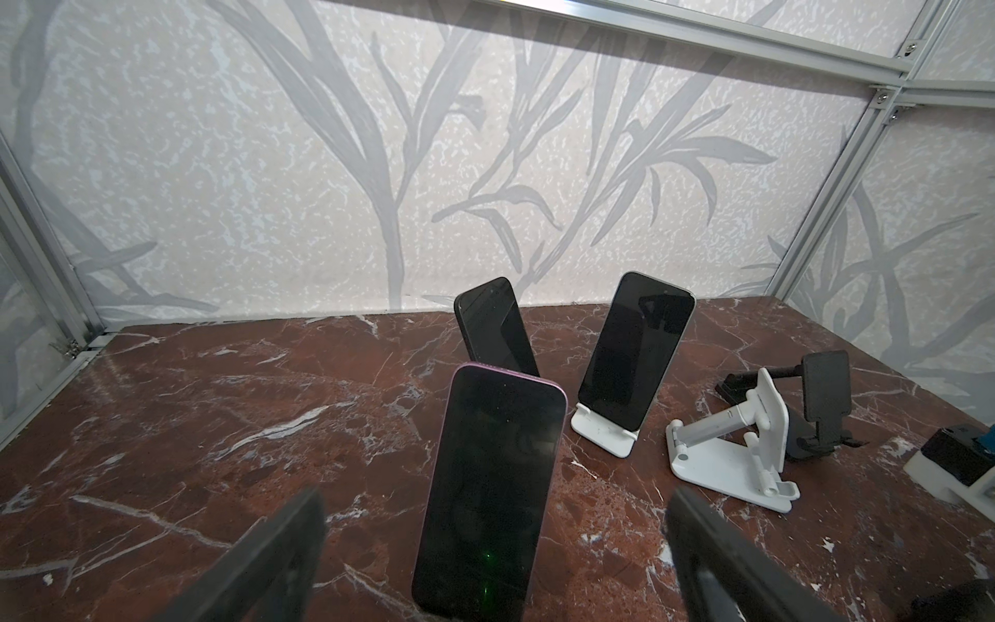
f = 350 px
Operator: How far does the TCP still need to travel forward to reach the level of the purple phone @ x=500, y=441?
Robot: 0.089 m
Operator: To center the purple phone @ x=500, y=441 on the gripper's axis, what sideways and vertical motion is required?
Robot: 0.003 m right, then 0.071 m down
